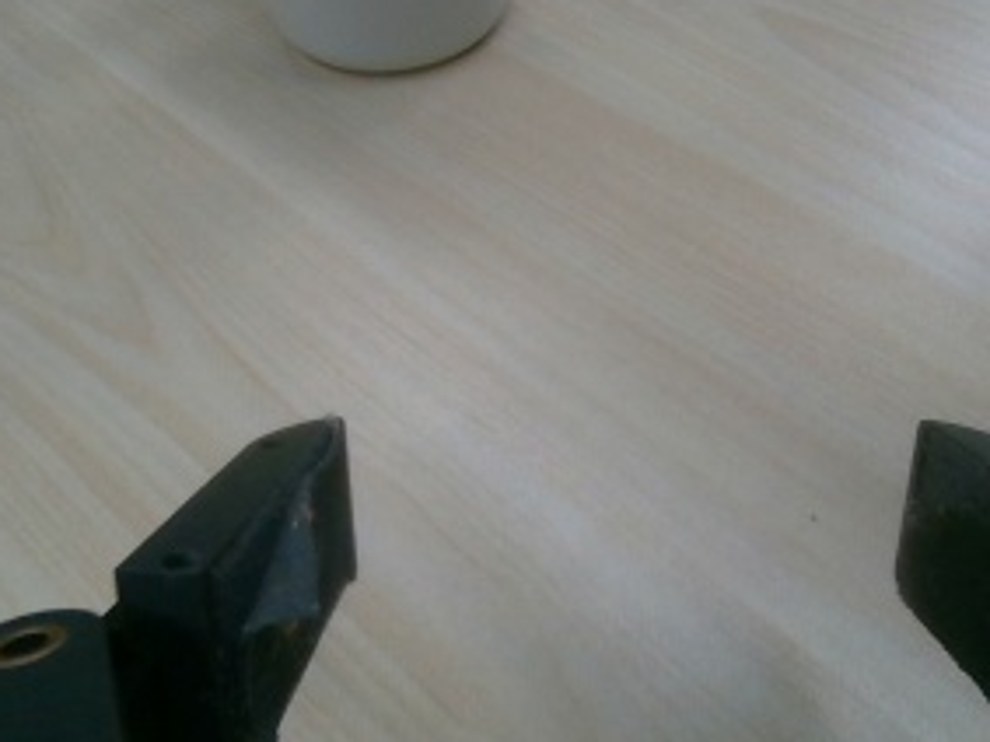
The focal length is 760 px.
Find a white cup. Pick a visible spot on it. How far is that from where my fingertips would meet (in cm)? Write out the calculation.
Where the fingertips would meet: at (615, 453), depth ~ 11.2 cm
White cup: at (362, 29), depth ~ 20.5 cm
Forward = object depth - fingertip depth = 20.5 - 11.2 = 9.3 cm
Right of the fingertips ~ -6.1 cm
Down from the fingertips ~ -10.9 cm
Distance = sqrt(forward**2 + right**2 + down**2) = sqrt(9.3**2 + (-6.1)**2 + (-10.9)**2) = 15.6 cm
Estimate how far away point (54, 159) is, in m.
0.204
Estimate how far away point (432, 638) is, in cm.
13.4
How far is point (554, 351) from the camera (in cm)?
16.6
